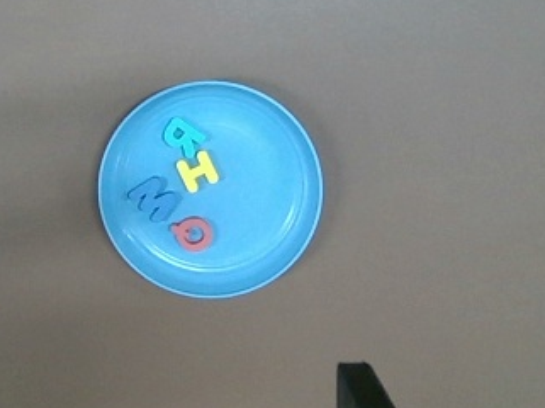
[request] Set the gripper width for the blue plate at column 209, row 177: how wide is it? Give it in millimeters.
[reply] approximately 196 mm
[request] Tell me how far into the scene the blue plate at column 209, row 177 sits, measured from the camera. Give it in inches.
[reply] approximately 23.3 in
